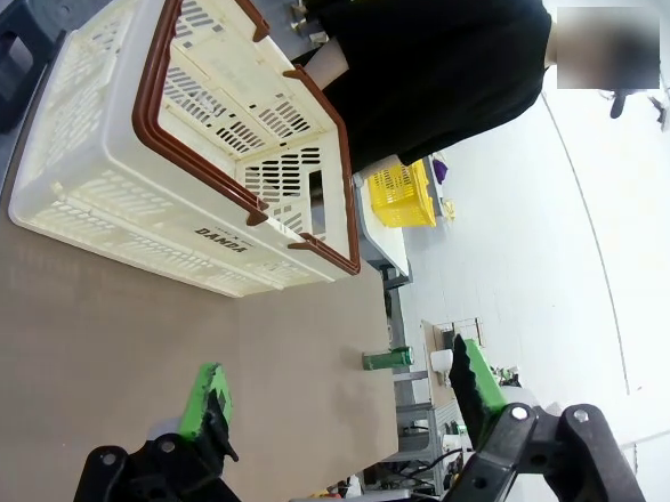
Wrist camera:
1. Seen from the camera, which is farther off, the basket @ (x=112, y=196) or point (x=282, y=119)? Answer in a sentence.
Of the basket @ (x=112, y=196) and point (x=282, y=119), the more distant from the viewpoint is point (x=282, y=119).
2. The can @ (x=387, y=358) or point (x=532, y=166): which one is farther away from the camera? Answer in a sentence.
Of the can @ (x=387, y=358) and point (x=532, y=166), the one with the larger depth is point (x=532, y=166).
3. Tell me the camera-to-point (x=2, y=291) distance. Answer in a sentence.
From the lens, point (x=2, y=291) is about 285 mm away.
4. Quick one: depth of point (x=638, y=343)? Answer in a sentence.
Seen from the camera, point (x=638, y=343) lies at a depth of 3464 mm.
